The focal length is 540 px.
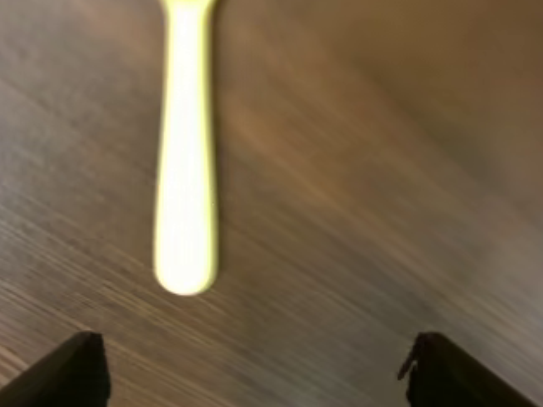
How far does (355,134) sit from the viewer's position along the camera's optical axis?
0.194 meters

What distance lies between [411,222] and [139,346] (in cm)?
11.8

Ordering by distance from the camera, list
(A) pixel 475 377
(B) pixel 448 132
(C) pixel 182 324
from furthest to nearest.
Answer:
(C) pixel 182 324 → (B) pixel 448 132 → (A) pixel 475 377

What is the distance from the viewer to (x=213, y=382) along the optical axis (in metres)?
0.228

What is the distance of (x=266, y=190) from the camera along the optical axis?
0.655 ft

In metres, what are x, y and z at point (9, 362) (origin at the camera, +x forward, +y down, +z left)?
(0.219, 0.063, 0.105)

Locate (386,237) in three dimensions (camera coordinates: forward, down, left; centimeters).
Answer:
(21.0, 1.3, -4.4)

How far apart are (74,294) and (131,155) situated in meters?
0.061

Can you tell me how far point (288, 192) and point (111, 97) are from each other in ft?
0.234

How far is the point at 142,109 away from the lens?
0.610ft

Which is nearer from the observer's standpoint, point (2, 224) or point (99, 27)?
point (99, 27)

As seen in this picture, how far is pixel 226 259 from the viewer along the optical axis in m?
0.208

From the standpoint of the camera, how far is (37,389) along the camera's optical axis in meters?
0.071

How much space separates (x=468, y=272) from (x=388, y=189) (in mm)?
50

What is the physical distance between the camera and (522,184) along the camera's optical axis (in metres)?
0.206

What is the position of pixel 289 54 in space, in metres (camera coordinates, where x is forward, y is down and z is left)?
(0.183, -0.051, -0.006)

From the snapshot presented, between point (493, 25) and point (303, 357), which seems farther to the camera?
point (303, 357)

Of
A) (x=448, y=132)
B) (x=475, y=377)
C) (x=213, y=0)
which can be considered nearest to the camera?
(x=475, y=377)

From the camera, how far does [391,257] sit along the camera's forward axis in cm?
21.3

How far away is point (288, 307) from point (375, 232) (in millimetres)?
45

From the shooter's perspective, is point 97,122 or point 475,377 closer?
point 475,377

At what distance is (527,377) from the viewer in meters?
0.238

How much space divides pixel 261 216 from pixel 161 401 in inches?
3.62
